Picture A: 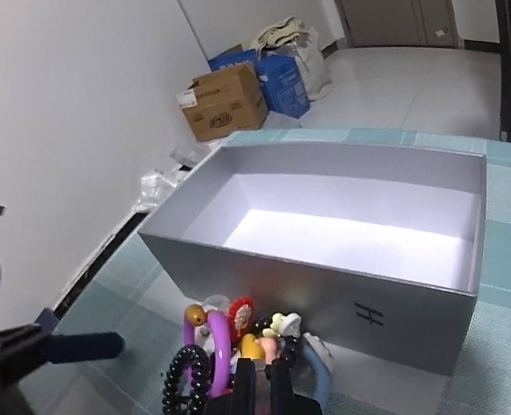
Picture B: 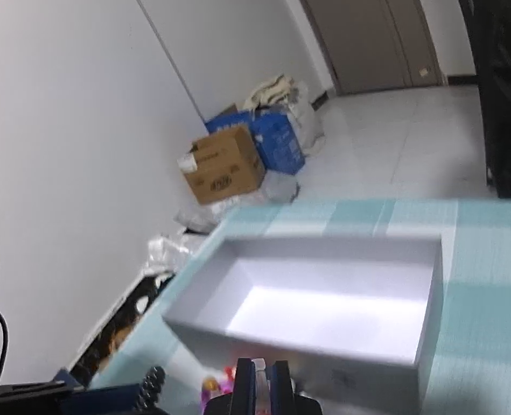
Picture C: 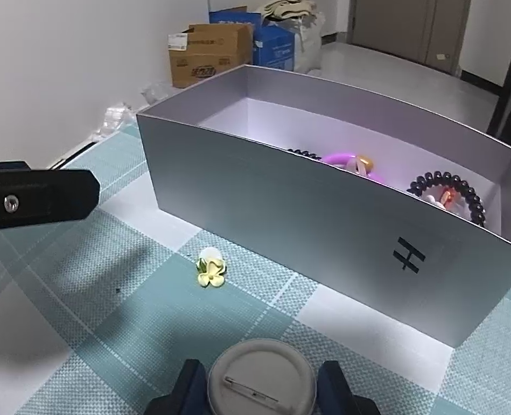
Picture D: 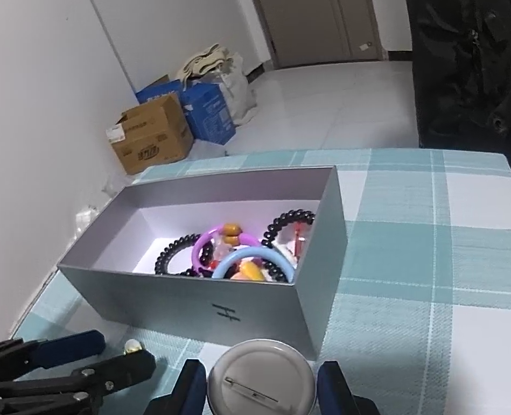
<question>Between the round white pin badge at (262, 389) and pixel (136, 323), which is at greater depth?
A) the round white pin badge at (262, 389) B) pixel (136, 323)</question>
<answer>B</answer>
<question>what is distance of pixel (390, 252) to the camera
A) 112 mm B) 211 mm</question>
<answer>B</answer>
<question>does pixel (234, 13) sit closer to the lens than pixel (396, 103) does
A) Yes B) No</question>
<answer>B</answer>
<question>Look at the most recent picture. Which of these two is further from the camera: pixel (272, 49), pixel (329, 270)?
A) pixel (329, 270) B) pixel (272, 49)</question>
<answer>B</answer>
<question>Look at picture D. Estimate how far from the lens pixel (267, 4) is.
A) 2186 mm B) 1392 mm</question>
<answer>A</answer>
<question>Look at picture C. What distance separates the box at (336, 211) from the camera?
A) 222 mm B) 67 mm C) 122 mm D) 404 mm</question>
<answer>C</answer>
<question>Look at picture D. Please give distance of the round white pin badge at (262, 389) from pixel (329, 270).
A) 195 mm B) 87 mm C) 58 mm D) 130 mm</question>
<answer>B</answer>
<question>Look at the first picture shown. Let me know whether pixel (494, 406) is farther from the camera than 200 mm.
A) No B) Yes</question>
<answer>A</answer>
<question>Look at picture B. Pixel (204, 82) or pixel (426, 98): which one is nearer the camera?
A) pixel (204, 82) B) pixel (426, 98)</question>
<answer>A</answer>
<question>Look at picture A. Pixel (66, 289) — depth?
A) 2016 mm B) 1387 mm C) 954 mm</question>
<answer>C</answer>
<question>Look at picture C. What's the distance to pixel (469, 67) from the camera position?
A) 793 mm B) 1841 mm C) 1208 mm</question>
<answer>B</answer>
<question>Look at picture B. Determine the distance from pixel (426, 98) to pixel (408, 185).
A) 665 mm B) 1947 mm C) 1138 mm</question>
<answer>C</answer>
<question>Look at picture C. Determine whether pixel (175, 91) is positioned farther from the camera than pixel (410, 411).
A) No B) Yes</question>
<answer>B</answer>
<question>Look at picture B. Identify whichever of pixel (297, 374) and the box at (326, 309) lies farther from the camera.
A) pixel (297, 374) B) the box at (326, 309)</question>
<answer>B</answer>
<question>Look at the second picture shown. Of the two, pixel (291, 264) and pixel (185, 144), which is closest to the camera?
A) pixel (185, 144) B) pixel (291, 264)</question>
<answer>B</answer>
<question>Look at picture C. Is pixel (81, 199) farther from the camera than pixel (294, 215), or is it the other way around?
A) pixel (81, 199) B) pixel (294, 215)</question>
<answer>B</answer>
